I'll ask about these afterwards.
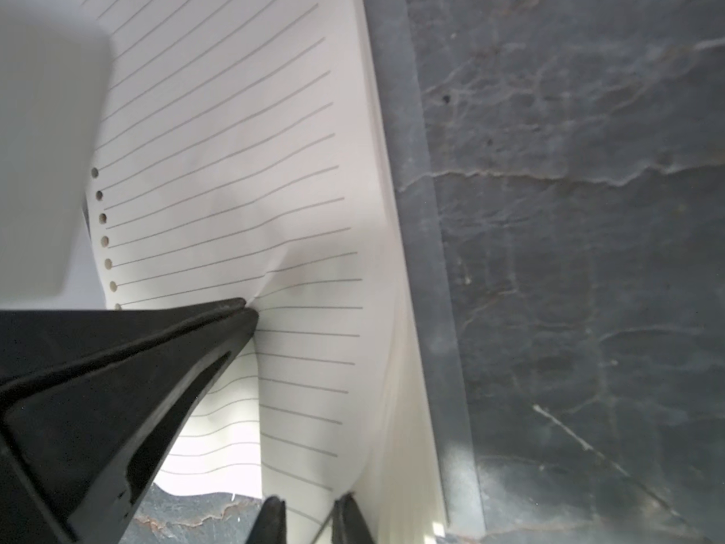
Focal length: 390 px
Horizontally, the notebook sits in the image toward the left.
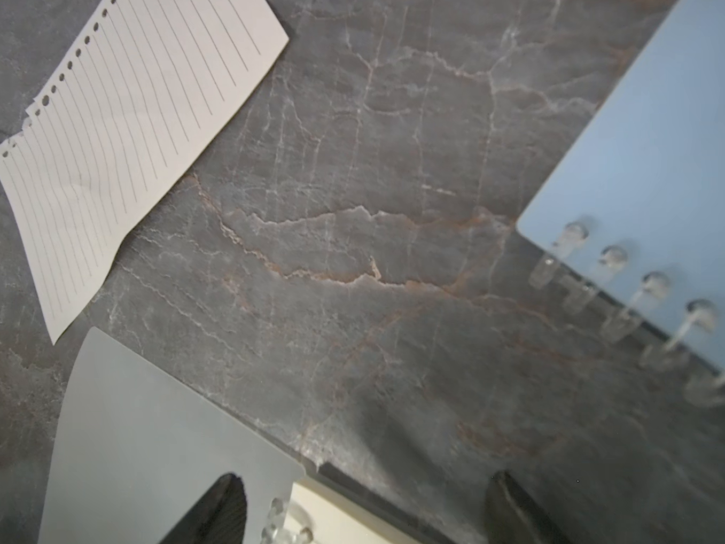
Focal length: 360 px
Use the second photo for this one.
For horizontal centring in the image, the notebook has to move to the left.
